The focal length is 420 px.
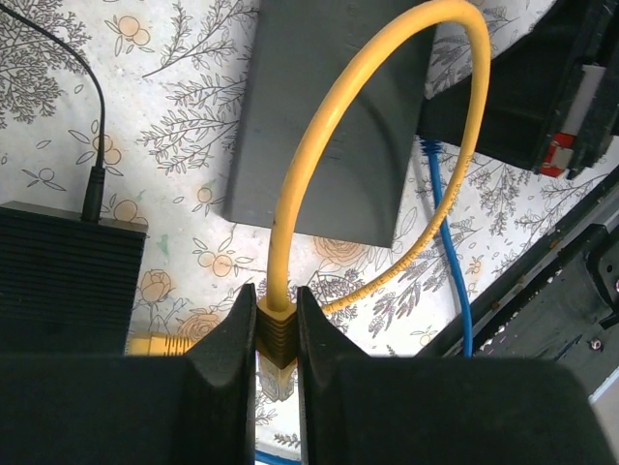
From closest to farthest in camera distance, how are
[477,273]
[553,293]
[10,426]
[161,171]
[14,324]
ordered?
1. [10,426]
2. [14,324]
3. [161,171]
4. [477,273]
5. [553,293]

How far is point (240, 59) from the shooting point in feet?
0.752

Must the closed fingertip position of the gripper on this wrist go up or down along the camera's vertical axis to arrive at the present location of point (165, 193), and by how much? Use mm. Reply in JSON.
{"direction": "up", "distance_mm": 42}

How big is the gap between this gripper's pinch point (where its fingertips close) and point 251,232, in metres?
0.100

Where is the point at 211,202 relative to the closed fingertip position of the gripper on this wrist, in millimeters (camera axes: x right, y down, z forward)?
(-46, -37, 85)

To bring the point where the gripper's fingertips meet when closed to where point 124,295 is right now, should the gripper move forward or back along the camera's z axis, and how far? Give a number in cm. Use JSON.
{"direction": "forward", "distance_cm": 4.8}

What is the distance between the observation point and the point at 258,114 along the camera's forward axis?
215 mm

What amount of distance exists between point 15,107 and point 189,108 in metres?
0.083

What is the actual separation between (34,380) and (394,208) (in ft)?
0.757

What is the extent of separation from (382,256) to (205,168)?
0.127 meters

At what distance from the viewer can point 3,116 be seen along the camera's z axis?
7.58 inches

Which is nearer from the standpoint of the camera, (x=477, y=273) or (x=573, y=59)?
(x=573, y=59)

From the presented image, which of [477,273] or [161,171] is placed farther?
[477,273]

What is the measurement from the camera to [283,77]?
0.713 ft

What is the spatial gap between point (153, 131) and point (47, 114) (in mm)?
50

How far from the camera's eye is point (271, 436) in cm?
26.6

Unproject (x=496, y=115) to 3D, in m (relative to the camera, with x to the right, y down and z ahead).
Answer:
(0.099, -0.062, 0.226)

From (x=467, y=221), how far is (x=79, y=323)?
0.251 meters

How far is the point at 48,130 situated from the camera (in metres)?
0.200

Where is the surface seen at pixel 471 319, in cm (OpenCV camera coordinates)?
(11.6, 6.2, 30.3)

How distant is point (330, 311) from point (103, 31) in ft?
0.652

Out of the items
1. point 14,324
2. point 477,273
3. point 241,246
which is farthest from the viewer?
point 477,273

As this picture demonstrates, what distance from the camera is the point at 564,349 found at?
13.63 inches

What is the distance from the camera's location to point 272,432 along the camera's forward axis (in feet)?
0.872

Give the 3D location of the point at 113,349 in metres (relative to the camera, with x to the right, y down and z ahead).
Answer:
(-0.096, 0.057, 0.198)

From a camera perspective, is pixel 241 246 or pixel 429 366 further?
pixel 241 246

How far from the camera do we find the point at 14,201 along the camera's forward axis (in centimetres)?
19.4
